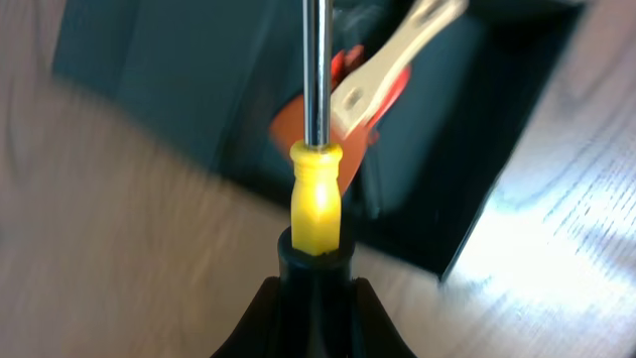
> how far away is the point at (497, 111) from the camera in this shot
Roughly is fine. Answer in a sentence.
The image puts the point at (497, 111) at a depth of 253 millimeters.
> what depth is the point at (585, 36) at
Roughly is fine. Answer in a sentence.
The camera sees the point at (585, 36) at a depth of 258 millimeters.
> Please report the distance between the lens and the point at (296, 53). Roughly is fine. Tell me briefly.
The camera depth at the point at (296, 53) is 295 millimeters.
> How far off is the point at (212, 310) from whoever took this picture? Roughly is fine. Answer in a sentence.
Along the camera's viewing axis, the point at (212, 310) is 347 millimeters out.
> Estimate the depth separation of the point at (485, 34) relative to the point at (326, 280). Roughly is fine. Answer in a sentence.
With the point at (326, 280) set to zero depth, the point at (485, 34) sits at 198 millimeters.
